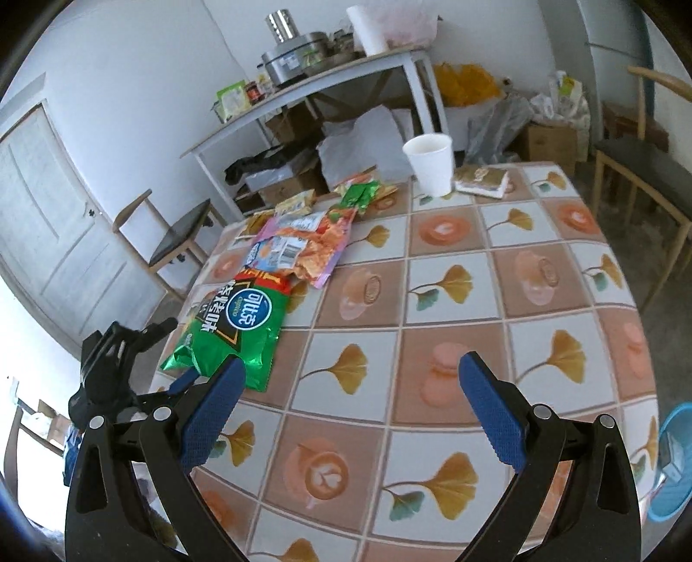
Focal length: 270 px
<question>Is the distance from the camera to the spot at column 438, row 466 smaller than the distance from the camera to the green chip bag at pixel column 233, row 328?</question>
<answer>Yes.</answer>
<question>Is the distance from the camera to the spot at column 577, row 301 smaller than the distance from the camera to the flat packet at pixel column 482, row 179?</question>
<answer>Yes.</answer>
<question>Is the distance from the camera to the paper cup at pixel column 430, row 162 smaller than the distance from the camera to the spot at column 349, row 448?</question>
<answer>No.</answer>
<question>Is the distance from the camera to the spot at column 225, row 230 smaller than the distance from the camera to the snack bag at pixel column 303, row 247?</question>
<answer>No.</answer>
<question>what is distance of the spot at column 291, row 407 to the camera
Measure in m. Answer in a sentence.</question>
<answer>From where the picture was taken, the spot at column 291, row 407 is about 0.234 m away.</answer>
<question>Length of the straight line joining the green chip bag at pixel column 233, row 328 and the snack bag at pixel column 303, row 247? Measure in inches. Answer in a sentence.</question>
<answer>The Euclidean distance from the green chip bag at pixel column 233, row 328 to the snack bag at pixel column 303, row 247 measures 5.7 in.</answer>
